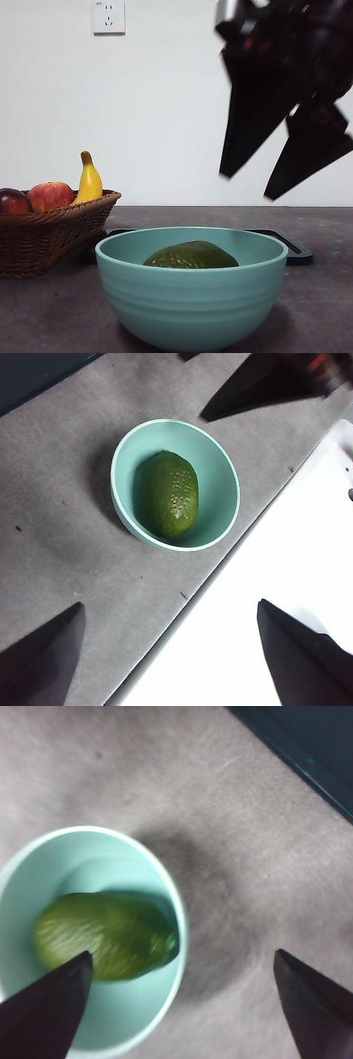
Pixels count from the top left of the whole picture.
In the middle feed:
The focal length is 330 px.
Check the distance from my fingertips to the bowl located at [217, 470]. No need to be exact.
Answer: Around 22 centimetres to the bowl located at [217, 470].
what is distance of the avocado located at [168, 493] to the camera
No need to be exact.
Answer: 28 centimetres.
